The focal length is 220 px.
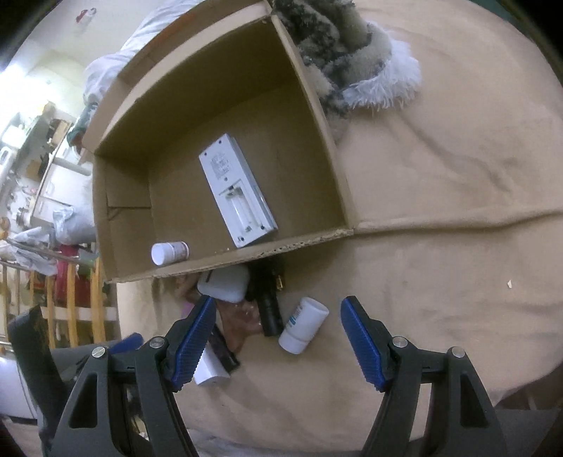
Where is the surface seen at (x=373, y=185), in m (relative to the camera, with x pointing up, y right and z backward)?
(0.053, 0.087, -0.183)

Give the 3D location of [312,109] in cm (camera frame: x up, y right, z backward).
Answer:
(7.3, 1.8, -10.1)

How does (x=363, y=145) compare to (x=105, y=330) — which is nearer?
(x=363, y=145)

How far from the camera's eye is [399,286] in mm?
157

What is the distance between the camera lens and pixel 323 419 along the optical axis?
152 mm

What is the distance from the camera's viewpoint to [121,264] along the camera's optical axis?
230 mm

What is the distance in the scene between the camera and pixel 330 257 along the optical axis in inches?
7.42

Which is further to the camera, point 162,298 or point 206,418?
point 162,298

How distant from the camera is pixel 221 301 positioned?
0.22 metres

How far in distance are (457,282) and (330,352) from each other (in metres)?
0.12

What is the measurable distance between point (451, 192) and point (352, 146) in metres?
0.11

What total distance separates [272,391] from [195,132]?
0.32 metres

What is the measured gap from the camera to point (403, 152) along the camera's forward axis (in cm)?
17.5

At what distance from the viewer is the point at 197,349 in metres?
0.08

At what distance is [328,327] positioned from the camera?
0.574ft

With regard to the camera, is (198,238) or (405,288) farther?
(198,238)

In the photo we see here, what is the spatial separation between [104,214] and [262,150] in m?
0.22

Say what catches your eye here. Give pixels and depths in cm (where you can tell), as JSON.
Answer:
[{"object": "rounded white case", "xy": [225, 283], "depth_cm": 20.7}, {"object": "white remote", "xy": [238, 195], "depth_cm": 21.2}, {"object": "small white-capped bottle", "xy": [170, 252], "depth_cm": 23.9}, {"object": "black cylinder", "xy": [269, 313], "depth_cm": 19.2}, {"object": "white bottle", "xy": [303, 324], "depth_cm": 16.5}, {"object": "furry blanket", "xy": [352, 56]}]
